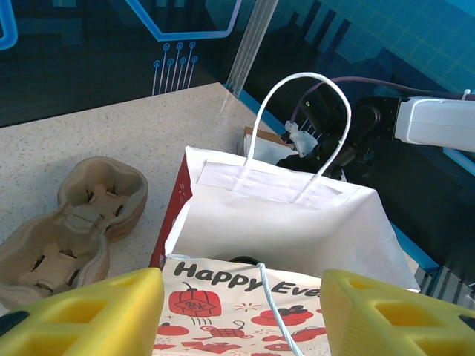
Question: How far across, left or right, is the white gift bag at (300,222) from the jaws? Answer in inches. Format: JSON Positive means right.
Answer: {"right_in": 2.8}

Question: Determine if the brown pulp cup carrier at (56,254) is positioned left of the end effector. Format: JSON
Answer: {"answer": true}

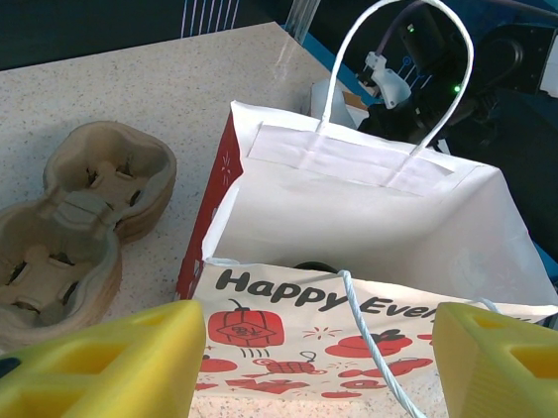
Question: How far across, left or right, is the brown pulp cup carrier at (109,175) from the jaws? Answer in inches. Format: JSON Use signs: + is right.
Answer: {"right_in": -8.7}

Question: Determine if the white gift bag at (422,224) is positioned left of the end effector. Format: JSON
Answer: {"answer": false}

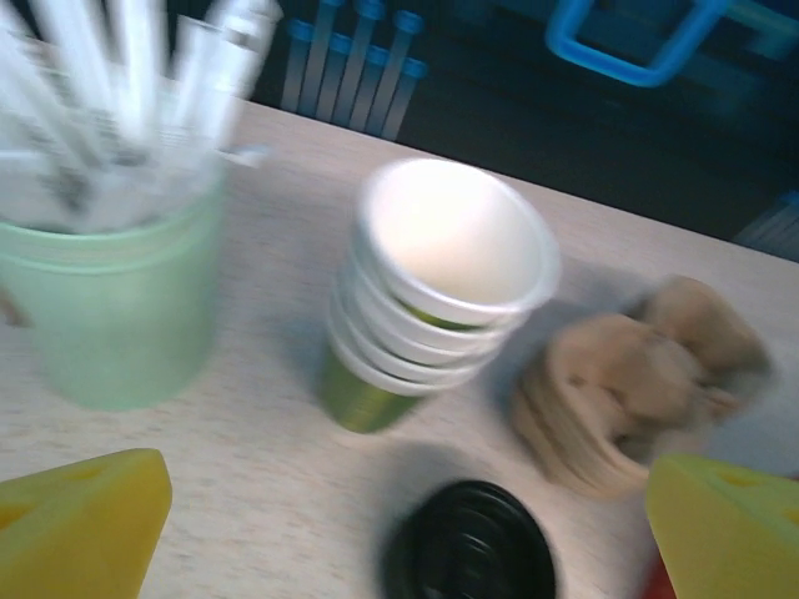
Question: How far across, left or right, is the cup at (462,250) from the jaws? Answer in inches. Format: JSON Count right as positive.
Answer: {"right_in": 1.0}

